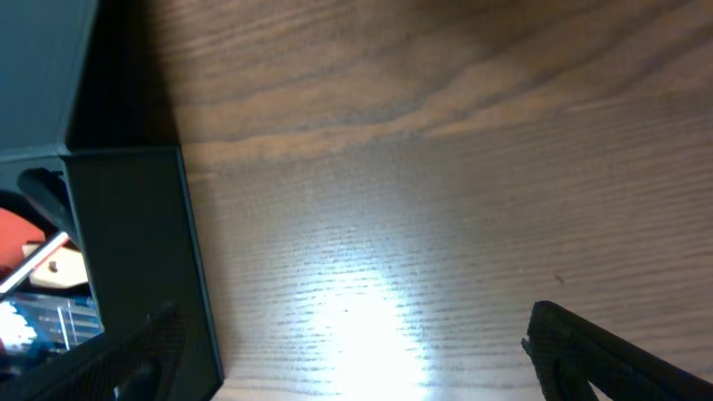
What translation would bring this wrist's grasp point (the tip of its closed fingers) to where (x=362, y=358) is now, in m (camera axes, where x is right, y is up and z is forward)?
(0.007, -0.074, 0.151)

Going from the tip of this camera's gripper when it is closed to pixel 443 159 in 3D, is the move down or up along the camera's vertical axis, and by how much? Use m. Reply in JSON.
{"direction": "up", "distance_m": 0.058}

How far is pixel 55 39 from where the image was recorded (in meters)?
0.191

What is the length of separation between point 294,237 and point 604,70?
7.90 inches

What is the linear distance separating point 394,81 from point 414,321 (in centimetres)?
15.0

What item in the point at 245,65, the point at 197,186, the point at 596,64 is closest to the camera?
the point at 596,64

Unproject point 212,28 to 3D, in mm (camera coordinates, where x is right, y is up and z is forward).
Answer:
(-89, 107, 226)

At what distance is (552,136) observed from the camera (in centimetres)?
19.7

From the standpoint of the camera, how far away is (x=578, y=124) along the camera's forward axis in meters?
0.194

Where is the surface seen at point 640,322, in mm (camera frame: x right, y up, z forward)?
(165, -71, 205)

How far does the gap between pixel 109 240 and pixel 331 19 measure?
0.175 metres

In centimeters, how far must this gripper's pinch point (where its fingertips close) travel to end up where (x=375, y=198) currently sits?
13.5

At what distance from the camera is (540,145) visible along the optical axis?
0.654ft

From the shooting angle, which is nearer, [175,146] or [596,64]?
[596,64]

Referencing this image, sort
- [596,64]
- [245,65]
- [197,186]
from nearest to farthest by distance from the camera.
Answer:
[596,64] < [245,65] < [197,186]

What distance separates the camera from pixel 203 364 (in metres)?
0.254

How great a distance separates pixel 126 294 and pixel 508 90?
9.42 inches

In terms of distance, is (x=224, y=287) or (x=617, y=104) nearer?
(x=617, y=104)

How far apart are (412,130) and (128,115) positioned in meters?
0.195

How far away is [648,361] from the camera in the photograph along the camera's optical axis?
0.215 ft

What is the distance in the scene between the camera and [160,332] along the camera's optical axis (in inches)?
3.32

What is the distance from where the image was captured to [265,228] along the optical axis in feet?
0.798

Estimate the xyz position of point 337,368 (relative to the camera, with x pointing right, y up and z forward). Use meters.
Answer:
(-0.011, -0.118, 0.252)

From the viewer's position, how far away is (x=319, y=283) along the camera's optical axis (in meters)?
0.243

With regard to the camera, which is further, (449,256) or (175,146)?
(175,146)

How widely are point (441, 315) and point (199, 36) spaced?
23.5 cm

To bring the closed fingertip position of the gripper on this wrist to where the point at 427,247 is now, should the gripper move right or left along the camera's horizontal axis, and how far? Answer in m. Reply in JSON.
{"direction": "right", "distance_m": 0.046}
